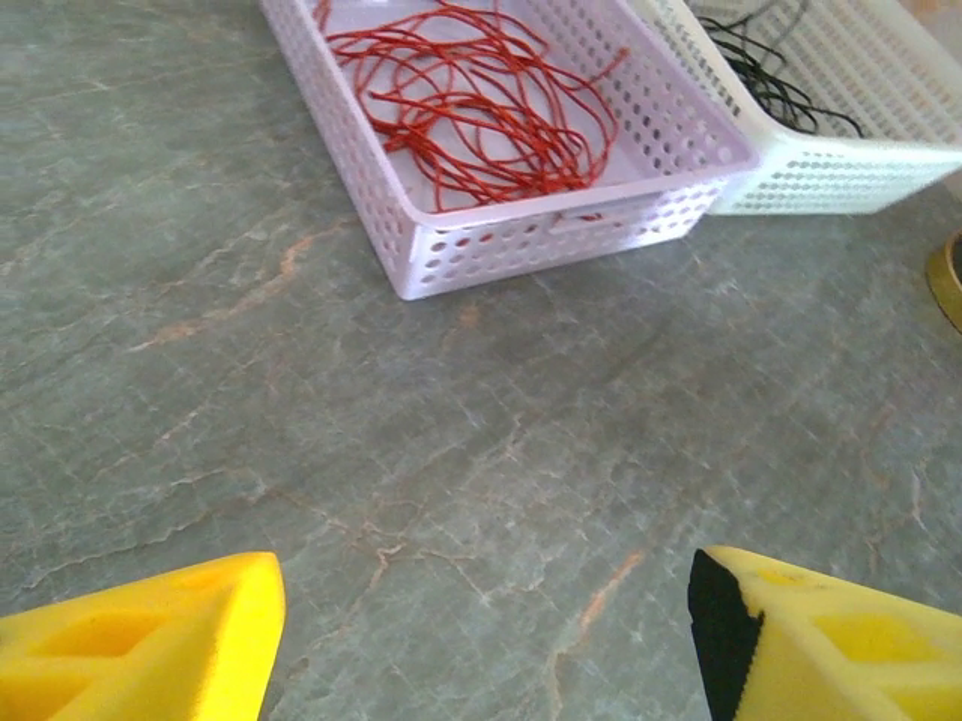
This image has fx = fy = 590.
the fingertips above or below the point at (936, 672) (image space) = above
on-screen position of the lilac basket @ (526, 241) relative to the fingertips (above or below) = above
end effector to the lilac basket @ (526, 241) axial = 27.7cm
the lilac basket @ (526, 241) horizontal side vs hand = right
